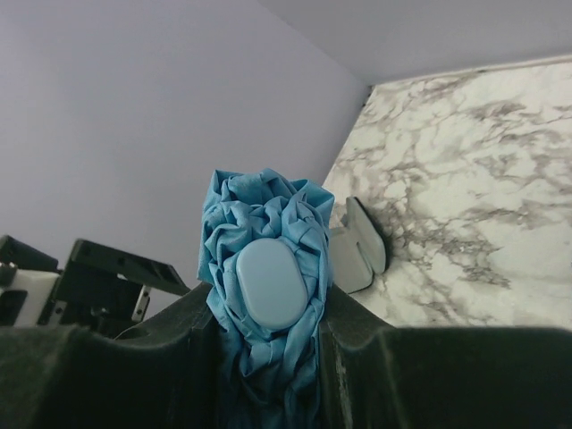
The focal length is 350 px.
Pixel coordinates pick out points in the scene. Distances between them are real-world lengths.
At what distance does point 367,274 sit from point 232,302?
1.935ft

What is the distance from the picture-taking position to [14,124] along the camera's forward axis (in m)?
0.700

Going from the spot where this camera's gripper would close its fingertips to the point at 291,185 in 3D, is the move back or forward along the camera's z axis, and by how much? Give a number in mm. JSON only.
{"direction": "back", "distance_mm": 32}

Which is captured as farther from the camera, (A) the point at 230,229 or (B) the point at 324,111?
(B) the point at 324,111

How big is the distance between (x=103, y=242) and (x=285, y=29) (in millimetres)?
672

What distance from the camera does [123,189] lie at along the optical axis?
0.805 meters

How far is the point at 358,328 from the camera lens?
0.241 ft

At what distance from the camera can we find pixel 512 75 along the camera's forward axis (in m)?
0.566

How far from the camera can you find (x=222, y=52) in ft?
2.659

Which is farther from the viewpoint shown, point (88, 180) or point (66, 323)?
point (88, 180)

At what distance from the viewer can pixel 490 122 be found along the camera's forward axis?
564 millimetres

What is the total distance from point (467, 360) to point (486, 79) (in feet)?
2.329

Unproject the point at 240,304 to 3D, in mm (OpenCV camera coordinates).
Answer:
(-13, 23, 92)

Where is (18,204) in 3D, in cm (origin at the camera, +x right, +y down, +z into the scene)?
(-57.2, -2.6, 73.4)

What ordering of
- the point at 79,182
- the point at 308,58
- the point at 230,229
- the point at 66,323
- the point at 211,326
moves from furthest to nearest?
the point at 308,58, the point at 79,182, the point at 66,323, the point at 230,229, the point at 211,326

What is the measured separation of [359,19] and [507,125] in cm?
35.2

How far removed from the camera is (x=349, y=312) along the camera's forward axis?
85mm

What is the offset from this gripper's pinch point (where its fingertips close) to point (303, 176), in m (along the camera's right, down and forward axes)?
(0.047, -0.128, 0.812)

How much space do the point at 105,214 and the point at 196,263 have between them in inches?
9.66

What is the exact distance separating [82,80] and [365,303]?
72.5cm

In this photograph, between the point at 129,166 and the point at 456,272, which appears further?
the point at 129,166

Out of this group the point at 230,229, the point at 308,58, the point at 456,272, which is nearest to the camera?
the point at 230,229

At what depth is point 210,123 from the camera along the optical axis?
33.08 inches

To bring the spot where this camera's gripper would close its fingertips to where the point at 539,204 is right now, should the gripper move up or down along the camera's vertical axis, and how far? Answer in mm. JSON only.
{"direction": "up", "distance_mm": 35}

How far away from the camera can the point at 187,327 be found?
7.5cm

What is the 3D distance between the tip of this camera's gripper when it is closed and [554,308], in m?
0.398

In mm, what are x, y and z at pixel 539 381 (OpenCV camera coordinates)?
(22, 14, 30)
